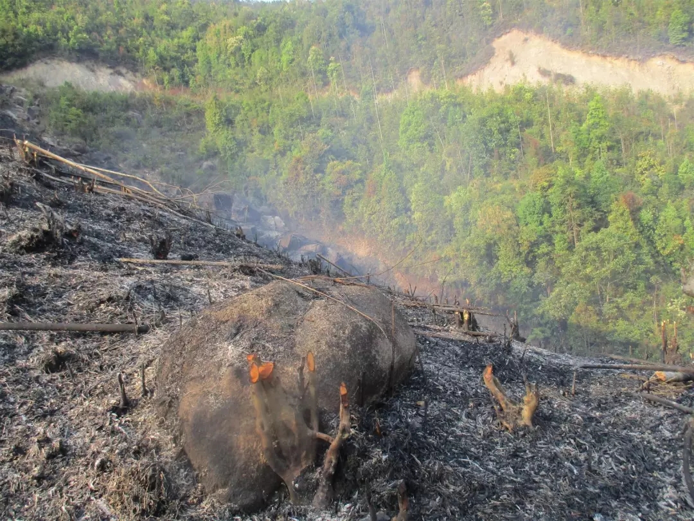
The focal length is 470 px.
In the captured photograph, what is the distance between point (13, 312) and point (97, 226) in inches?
111

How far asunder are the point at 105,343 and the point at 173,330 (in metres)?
0.48

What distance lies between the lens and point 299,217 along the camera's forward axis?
36.4 m

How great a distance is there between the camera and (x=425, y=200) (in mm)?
31656

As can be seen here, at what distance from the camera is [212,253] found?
6.74 metres

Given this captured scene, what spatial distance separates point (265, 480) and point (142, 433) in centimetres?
77

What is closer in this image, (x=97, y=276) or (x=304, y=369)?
(x=304, y=369)

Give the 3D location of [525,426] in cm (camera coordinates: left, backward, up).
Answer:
(-121, -319, -112)

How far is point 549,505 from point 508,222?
2334 cm

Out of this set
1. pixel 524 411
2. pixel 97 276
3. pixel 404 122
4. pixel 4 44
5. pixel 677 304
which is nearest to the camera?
pixel 524 411

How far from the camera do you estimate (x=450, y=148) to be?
3288 cm

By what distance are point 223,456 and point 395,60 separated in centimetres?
4545

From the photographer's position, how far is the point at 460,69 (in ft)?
125

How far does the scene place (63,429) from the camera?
262cm

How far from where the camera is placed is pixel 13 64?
2525 cm

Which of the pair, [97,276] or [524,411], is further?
[97,276]

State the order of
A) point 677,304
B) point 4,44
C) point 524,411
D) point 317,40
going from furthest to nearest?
point 317,40 > point 4,44 > point 677,304 > point 524,411

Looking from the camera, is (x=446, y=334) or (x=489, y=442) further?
(x=446, y=334)

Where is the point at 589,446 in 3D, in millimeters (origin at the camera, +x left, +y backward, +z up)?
(-1595, -3117, -1219)

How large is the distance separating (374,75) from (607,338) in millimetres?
32875

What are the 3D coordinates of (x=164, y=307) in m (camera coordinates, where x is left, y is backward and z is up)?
(1.65, -4.28, -0.43)

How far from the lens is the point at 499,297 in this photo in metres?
23.8

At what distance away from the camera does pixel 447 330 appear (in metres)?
5.43
